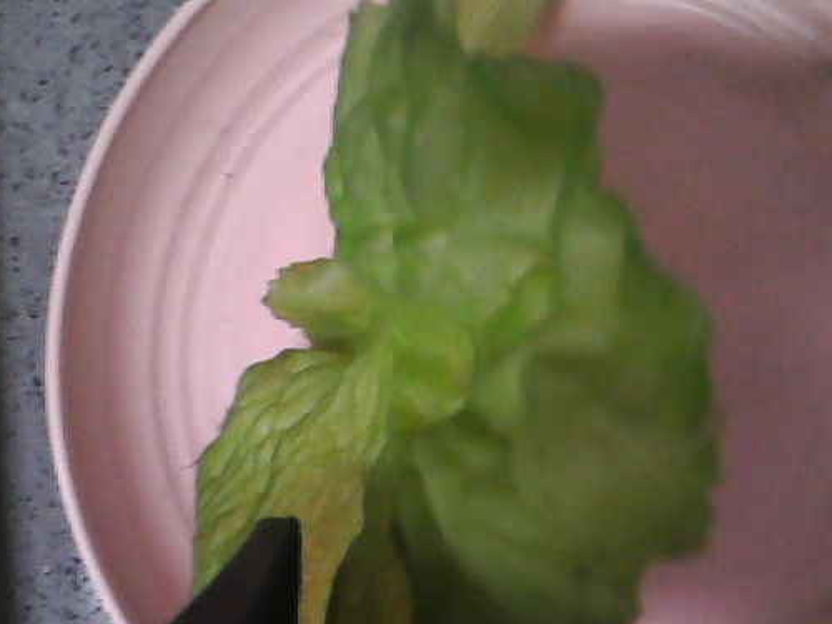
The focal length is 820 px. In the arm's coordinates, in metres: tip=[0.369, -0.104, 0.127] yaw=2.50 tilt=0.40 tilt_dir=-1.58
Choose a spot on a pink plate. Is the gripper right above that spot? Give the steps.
Pink plate: pixel (757, 117)
Going straight down, the gripper lands at: (379, 577)
Offset right in the picture ≈ 0.059 m
Offset up in the picture ≈ 0.079 m
Picture right, in the arm's axes = (cos(yaw), sin(yaw)) = (cos(2.50), sin(2.50)) = (-0.801, 0.598)
Picture up, in the arm's axes = (-sin(yaw), cos(yaw)) = (-0.598, -0.801)
Move = offset right × picture right + offset up × picture up = 0.059 × (-0.801, 0.598) + 0.079 × (-0.598, -0.801) = (-0.095, -0.028) m
Target = tip + move = (0.369, -0.104) + (-0.095, -0.028) = (0.274, -0.132) m
Length of the move = √((-0.095)² + (-0.028)²) = 0.099 m
Lined up (within 0.02 m)? 0.099 ≥ 0.02, so no
